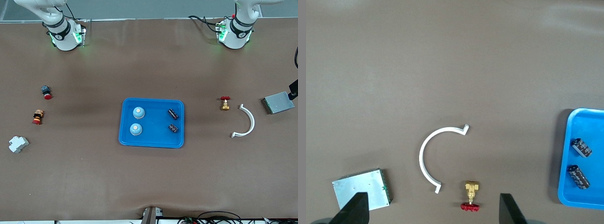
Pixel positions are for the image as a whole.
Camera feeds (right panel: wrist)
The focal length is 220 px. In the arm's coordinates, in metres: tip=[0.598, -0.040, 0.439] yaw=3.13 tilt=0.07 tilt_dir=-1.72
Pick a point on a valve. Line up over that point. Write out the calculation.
Valve: at (471, 194)
Where the gripper would land: (442, 141)
Error right in the image ≈ 0.072 m
Error up in the image ≈ -0.139 m
Image right, in the arm's axes = (cos(yaw), sin(yaw)) = (cos(3.13), sin(3.13)) = (-1.000, 0.012)
Image up, in the arm's axes = (-sin(yaw), cos(yaw)) = (-0.012, -1.000)
Move = error right * image right + error up * image up = 0.072 * (-1.000, 0.012) + (-0.139) * (-0.012, -1.000) = (-0.070, 0.140) m
Goal = tip + move = (0.598, -0.040) + (-0.070, 0.140) = (0.528, 0.100) m
Length of the move = sqrt((-0.070)^2 + 0.140^2) = 0.157 m
Already lined up (within 0.02 m)? 0.157 >= 0.02, so no
